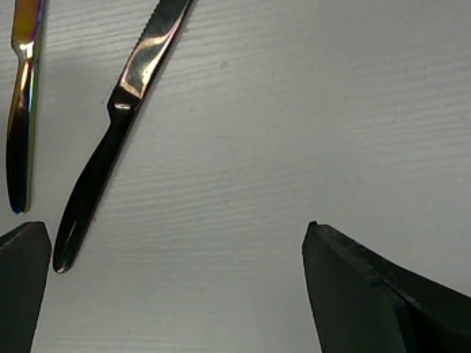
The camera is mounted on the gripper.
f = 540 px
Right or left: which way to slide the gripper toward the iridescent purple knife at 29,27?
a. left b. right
a
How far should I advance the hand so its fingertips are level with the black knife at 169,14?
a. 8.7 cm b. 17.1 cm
b
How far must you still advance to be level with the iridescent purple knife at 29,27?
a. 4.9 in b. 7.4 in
b
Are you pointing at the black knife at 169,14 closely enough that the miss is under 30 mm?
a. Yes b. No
b
